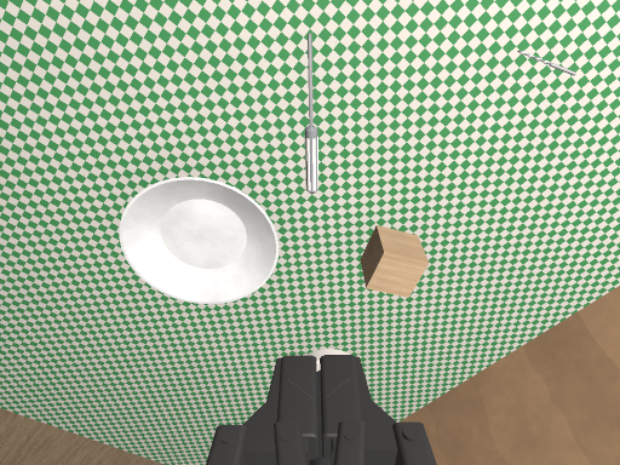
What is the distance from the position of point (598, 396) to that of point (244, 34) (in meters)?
0.730

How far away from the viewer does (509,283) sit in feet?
1.687

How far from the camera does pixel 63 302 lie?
513mm

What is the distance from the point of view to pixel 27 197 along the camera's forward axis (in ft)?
1.413

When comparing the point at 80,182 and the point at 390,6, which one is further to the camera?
the point at 80,182

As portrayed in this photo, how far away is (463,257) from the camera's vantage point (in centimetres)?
48.9

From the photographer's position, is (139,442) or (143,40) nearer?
(143,40)

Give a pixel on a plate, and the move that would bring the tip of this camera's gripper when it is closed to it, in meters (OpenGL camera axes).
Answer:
(199, 240), offset (-0.124, 0.033, -0.330)

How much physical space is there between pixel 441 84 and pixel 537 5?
0.300ft

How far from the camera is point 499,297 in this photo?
52.6 cm

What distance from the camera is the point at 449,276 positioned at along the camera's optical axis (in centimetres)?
50.5

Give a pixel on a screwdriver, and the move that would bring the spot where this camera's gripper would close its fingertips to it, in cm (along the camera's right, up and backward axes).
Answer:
(311,132), offset (-0.1, 13.4, -25.5)

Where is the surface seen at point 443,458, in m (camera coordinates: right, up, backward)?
(0.258, -0.436, -0.811)

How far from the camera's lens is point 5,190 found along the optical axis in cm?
42.5

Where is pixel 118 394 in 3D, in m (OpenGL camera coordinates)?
(-0.283, -0.238, -0.619)

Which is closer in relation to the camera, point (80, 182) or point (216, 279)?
point (80, 182)

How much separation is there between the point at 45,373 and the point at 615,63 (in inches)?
29.88

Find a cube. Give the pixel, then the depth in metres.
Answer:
[392,262], 0.426 metres

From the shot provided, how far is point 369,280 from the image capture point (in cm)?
44.0

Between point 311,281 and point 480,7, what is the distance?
0.321m
